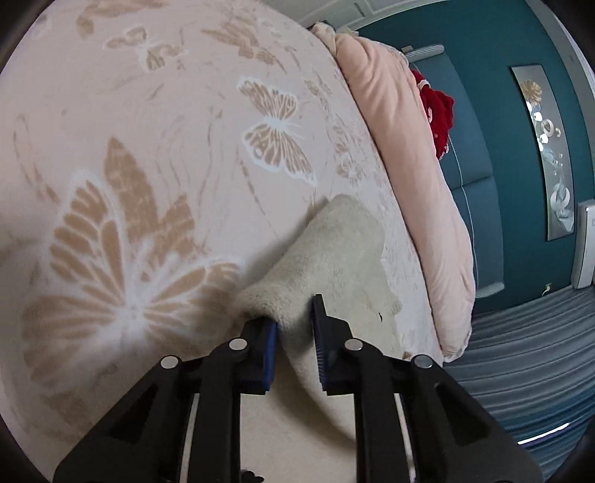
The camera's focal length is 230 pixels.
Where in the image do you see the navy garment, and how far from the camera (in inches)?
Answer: I don't see any navy garment in this image.
Do you have the butterfly-print bed cover in sight? True or false?
Answer: true
Can you tell how far point <148, 262> is from the camera?
Answer: Estimated at 3.8 inches.
Find a cream fleece garment. Give the pixel, then the depth in inches.
Answer: <335, 253>, 6.8 inches
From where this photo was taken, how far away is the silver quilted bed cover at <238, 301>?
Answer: I don't see any silver quilted bed cover in this image.
